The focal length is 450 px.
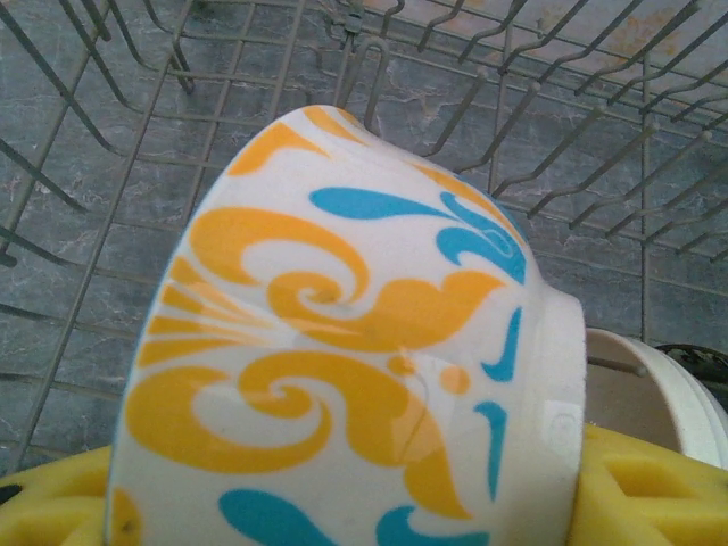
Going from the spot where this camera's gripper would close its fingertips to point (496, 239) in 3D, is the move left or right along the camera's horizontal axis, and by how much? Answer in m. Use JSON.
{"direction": "right", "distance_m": 0.021}

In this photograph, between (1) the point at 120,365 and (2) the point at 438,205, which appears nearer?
(2) the point at 438,205

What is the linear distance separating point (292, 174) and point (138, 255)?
23.9 centimetres

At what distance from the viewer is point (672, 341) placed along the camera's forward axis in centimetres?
31.4

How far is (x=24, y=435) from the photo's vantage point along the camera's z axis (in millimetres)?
203

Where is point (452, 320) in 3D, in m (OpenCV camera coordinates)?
(0.012, 0.007, 0.062)

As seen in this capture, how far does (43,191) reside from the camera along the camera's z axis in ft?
0.883

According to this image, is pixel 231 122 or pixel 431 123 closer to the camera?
pixel 231 122

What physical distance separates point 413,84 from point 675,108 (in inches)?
8.75

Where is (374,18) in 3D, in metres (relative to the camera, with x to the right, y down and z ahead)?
(0.005, -0.195, 0.344)

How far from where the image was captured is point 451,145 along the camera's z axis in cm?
32.7

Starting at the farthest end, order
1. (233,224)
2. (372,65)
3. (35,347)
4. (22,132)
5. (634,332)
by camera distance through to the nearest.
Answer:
1. (372,65)
2. (634,332)
3. (22,132)
4. (35,347)
5. (233,224)

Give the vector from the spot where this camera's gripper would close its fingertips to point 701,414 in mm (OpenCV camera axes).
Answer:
(122, 18, 68)

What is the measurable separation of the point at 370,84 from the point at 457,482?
0.318 metres

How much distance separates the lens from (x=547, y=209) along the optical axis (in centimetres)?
32.2

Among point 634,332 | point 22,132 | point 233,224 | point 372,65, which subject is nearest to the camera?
point 233,224

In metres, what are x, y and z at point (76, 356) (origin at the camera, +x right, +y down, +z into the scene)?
(-0.164, 0.049, 0.248)

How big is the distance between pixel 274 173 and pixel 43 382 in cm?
21.2

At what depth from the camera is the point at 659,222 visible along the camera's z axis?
0.339 m

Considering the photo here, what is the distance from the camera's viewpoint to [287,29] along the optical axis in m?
0.328

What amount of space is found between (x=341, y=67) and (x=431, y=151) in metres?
0.088

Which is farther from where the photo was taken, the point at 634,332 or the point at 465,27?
the point at 465,27

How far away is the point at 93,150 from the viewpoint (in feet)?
0.923

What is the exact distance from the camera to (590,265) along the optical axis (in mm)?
319

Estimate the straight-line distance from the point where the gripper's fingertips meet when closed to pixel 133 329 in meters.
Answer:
0.213

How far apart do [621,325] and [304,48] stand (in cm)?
30.4

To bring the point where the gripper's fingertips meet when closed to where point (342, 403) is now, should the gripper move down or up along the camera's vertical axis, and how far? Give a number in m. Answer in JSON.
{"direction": "up", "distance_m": 0.018}
